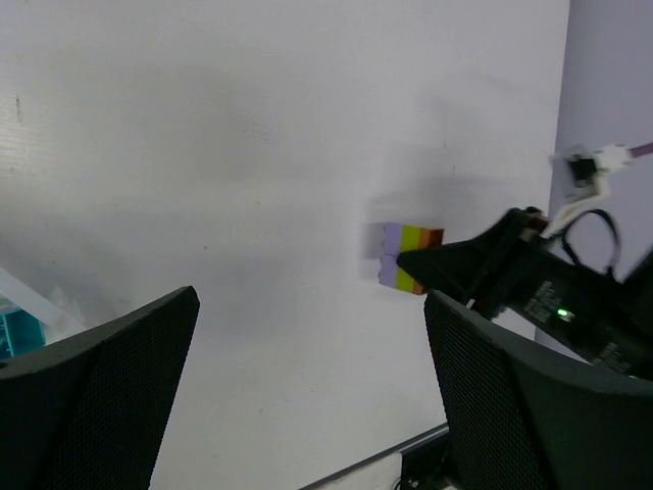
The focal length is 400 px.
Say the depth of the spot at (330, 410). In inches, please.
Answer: Depth: 18.1 inches.
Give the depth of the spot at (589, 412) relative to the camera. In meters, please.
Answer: It's 0.058 meters away.
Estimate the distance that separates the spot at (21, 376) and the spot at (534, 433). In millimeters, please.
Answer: Around 92 millimeters, point to point.
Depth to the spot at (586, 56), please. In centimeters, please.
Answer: Around 64.7 centimeters.
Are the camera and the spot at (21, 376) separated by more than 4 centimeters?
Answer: Yes
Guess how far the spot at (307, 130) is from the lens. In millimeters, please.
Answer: Around 397 millimeters.
